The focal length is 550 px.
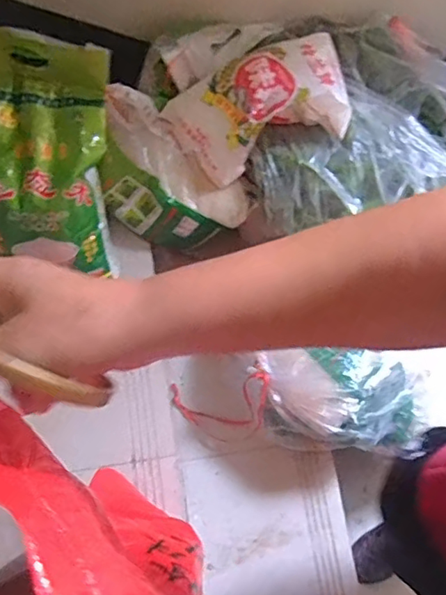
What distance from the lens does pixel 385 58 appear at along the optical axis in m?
0.981

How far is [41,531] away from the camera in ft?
0.913

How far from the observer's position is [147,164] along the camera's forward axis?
924mm

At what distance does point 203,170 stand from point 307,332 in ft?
2.189

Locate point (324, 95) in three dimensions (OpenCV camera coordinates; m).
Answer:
(0.155, -0.305, 0.852)

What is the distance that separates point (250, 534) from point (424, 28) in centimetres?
100.7

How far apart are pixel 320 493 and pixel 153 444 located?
0.356 m

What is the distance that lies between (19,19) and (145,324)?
2.691 feet

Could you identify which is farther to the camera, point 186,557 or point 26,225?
point 26,225

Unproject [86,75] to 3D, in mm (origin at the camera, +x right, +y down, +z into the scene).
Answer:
(-201, -327, 842)

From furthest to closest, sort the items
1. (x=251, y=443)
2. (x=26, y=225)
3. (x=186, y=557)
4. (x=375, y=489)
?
(x=375, y=489)
(x=251, y=443)
(x=26, y=225)
(x=186, y=557)

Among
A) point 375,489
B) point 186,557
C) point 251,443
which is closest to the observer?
point 186,557

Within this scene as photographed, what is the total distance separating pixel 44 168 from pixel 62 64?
14.7 cm

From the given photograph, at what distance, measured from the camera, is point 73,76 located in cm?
83.8

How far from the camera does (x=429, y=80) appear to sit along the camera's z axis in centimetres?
93.7

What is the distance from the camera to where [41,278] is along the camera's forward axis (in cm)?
29.3

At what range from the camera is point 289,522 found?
102.4 cm

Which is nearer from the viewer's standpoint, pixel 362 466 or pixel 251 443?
pixel 251 443

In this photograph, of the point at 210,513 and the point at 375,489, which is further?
the point at 375,489

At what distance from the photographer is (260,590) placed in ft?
3.199

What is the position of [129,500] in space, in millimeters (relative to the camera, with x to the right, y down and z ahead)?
(-133, 289, 771)

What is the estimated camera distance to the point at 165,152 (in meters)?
0.982

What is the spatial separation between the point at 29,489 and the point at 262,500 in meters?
0.805
